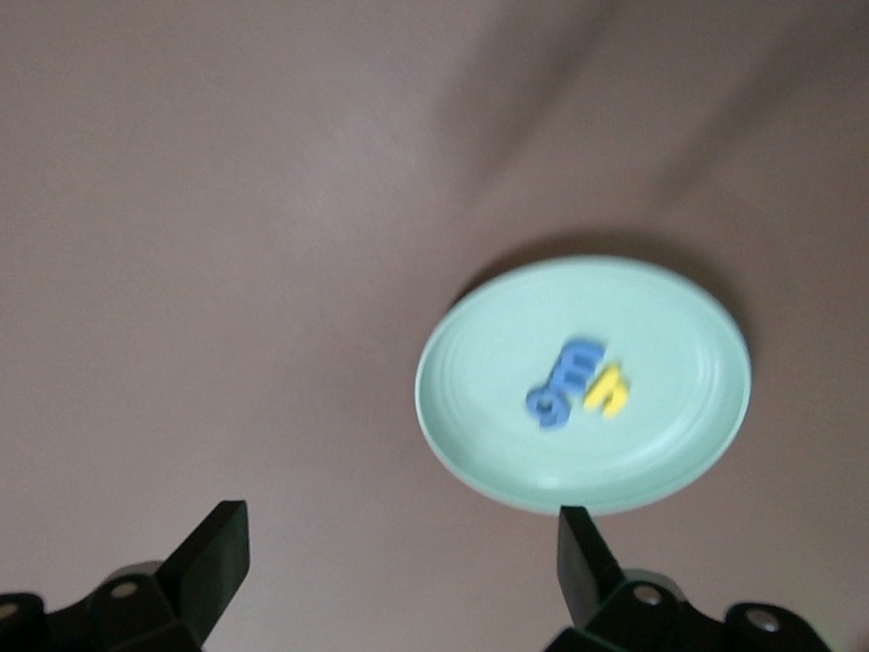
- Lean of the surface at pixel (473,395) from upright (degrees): 81°
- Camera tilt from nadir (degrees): 33°
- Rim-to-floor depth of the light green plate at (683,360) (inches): 0.9 in
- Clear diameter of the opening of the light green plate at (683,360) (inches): 7.5 in
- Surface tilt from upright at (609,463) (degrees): 74°
